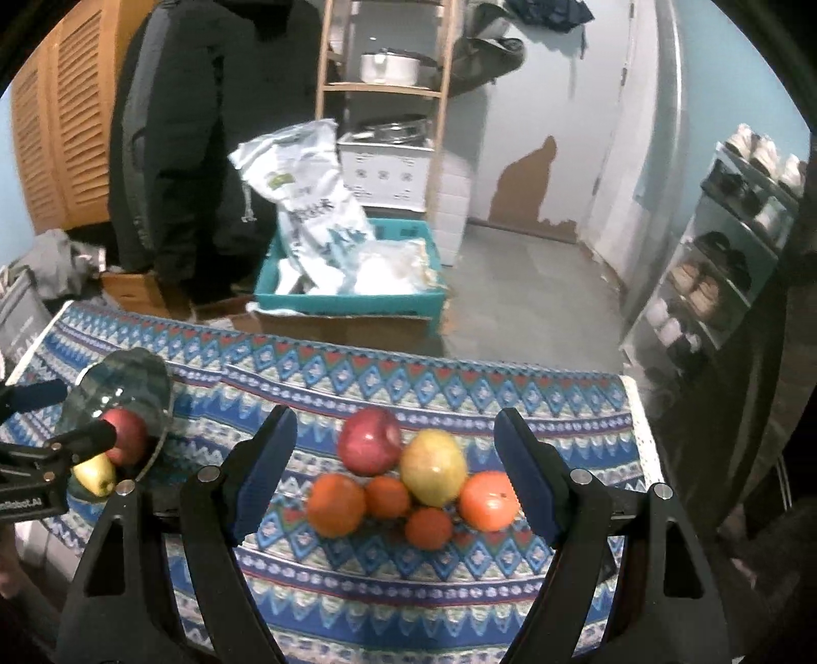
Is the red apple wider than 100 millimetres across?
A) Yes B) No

B

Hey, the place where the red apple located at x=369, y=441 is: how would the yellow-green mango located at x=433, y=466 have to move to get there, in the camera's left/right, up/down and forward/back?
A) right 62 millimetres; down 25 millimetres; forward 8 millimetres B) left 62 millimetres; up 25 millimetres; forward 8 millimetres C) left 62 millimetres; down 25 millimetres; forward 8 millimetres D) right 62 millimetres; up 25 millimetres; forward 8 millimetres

B

